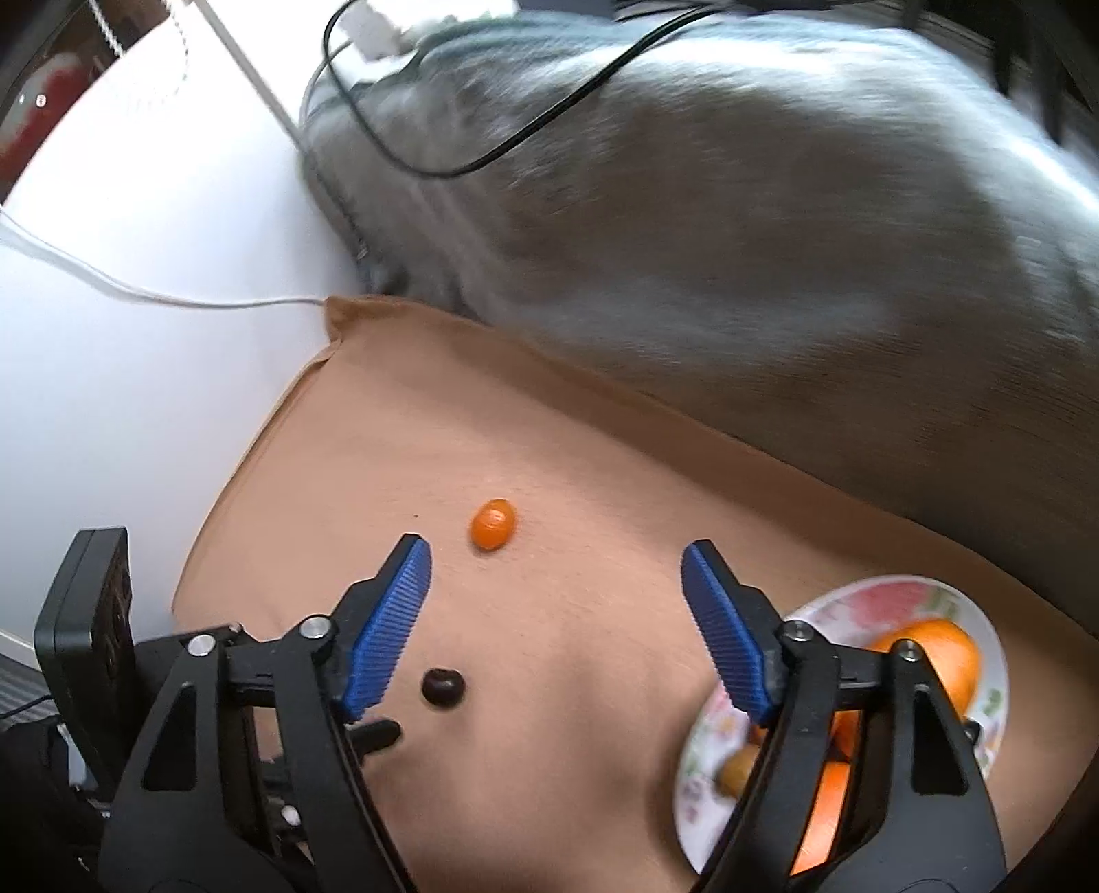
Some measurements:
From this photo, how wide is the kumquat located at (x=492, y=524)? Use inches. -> Roughly 1.3 in.
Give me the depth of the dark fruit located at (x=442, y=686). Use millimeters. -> Around 192 mm.
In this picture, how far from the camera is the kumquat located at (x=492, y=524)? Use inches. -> 8.8 in.
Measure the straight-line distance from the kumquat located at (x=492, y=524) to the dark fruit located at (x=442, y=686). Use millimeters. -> They're about 95 mm apart.
